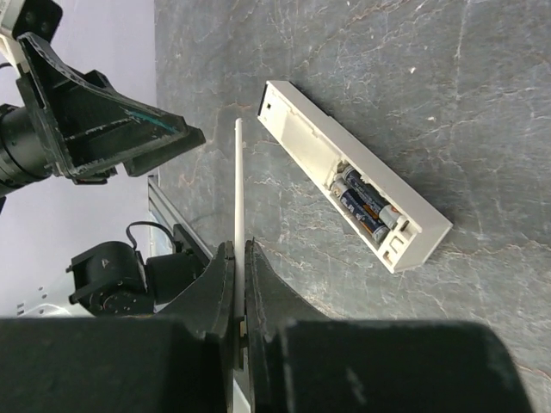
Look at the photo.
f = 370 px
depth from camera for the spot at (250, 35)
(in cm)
About 31.4cm.
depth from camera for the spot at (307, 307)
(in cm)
About 8.4cm.
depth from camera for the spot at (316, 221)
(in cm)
About 26.4cm.
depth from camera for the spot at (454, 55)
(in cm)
About 16.5cm.
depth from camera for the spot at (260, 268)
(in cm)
About 11.2cm.
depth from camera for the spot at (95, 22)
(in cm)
About 59.0cm.
